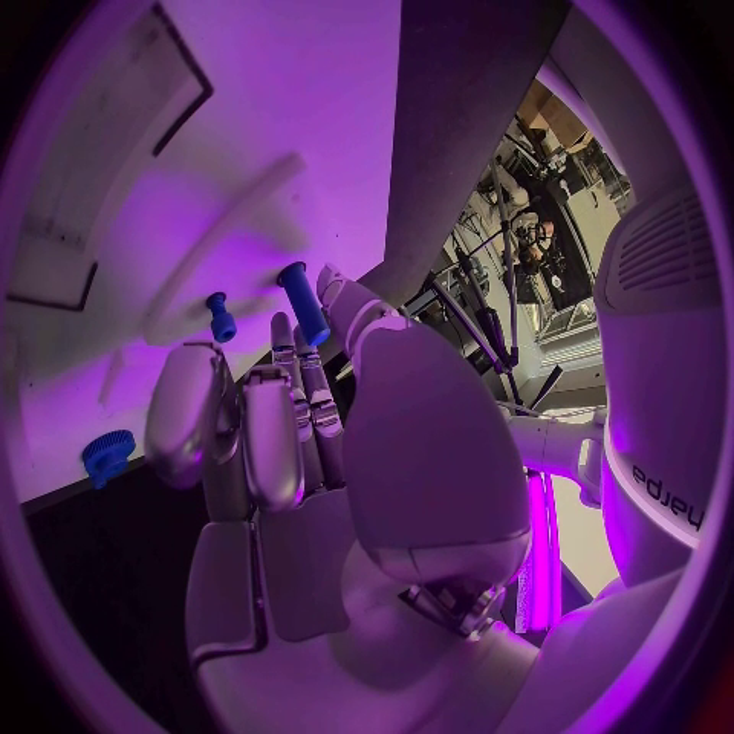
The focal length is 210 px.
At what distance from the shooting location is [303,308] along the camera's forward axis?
0.118 m

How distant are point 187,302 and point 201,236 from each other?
0.107 feet

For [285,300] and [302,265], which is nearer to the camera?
[302,265]

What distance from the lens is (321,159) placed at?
0.075 m

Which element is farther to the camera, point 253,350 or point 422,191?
point 253,350

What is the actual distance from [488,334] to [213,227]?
740 mm

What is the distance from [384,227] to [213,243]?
140mm

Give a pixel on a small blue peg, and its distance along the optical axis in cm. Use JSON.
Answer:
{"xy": [303, 303], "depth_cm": 11.8}

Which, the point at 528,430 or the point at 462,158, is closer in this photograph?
the point at 462,158

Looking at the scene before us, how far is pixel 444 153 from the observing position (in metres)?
0.117

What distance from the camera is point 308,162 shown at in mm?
73

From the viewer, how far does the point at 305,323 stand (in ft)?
0.391

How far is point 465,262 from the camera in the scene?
23.09 inches

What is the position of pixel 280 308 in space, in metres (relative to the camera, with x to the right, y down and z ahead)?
(-0.066, -0.038, 0.158)

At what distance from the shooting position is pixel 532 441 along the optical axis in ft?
1.039

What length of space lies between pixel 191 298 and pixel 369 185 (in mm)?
114

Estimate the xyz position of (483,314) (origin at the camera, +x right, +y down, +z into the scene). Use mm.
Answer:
(410, -139, 609)

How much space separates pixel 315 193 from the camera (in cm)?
9.0
